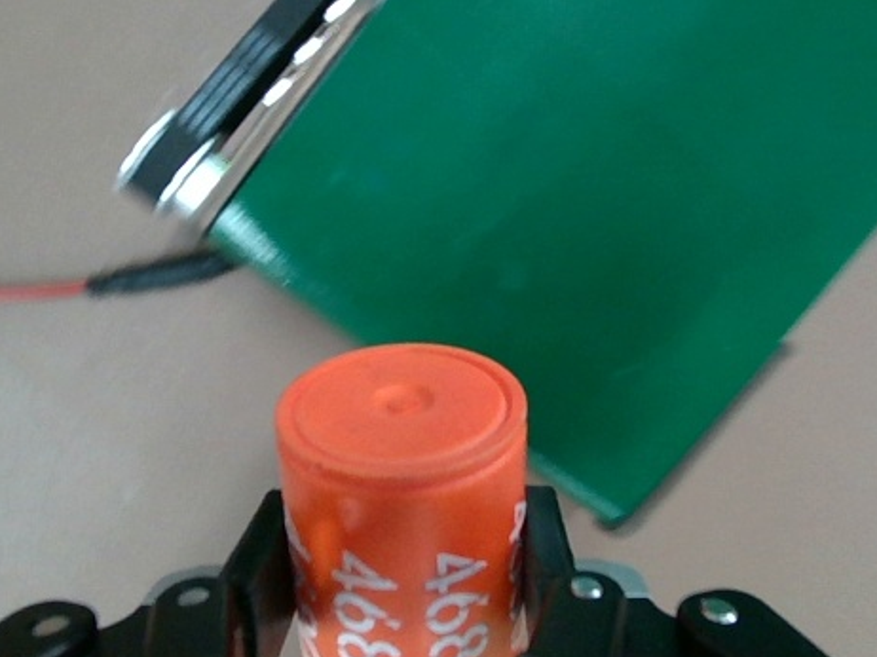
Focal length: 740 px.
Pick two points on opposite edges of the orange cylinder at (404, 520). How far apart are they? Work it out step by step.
True span: about 4.2 cm
Opposite edges: (285, 520), (522, 520)
Span in the image = 522 - 285 = 237 px
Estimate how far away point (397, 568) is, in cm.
12.0
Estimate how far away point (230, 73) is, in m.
0.20
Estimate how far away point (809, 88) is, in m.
0.20
